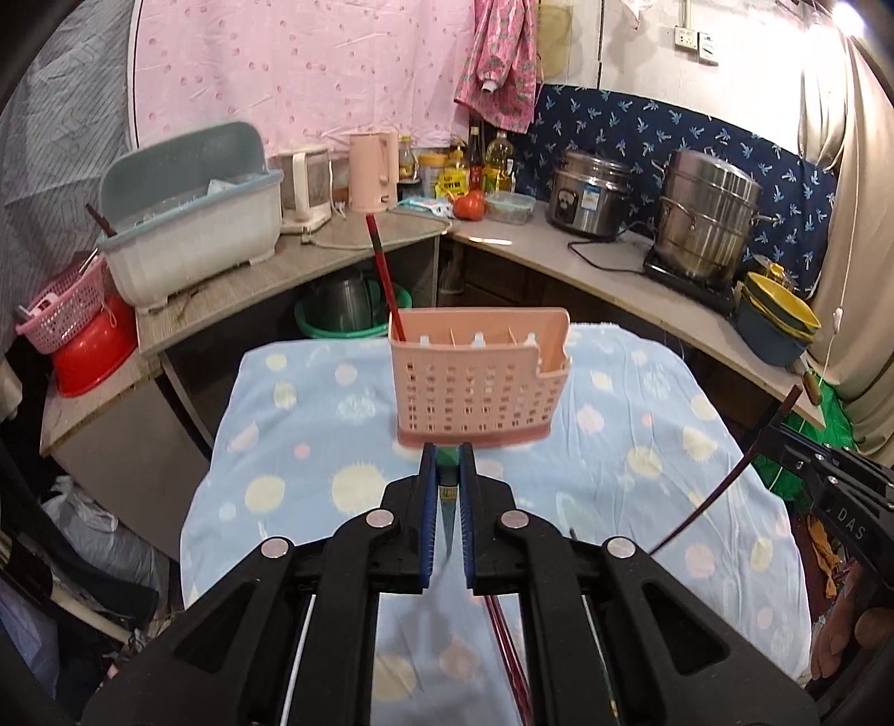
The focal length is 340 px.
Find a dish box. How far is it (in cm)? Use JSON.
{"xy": [482, 376], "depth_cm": 32.7}
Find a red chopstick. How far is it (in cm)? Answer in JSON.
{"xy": [398, 326], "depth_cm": 34.9}
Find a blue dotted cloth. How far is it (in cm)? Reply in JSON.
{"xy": [308, 452], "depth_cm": 37.0}
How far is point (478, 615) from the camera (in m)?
0.246
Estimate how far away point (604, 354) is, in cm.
50.8
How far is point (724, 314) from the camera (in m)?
0.679
